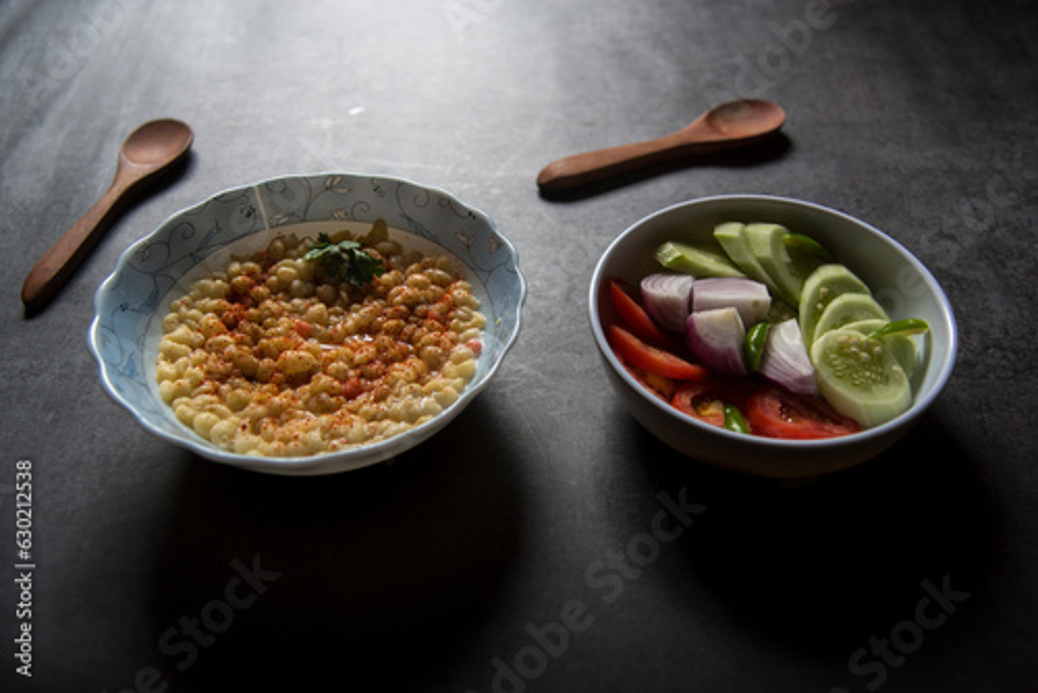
- the sliced onion located at 731,297 distance from lens: 48.2 cm
- the white ceramic bowl located at 252,233 distance from lens: 54.3 cm
- pixel 561,513 distance from lens: 47.3 cm
- the green coriander garnish distance from lens: 53.2 cm
- the red tomato slice located at 796,416 distance from lens: 45.6 cm
- the cucumber slice located at 860,376 distance from lens: 45.5 cm
